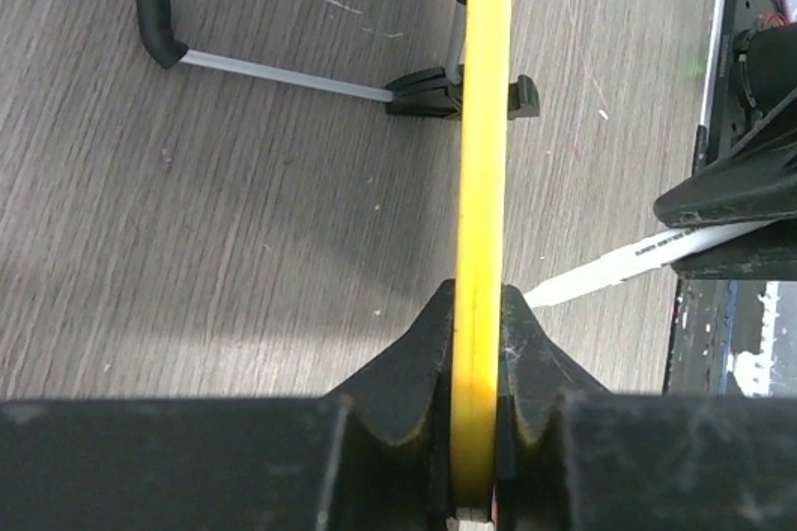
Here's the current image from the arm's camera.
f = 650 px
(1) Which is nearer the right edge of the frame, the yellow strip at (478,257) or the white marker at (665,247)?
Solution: the white marker
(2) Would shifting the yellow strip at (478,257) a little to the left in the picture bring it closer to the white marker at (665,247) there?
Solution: no
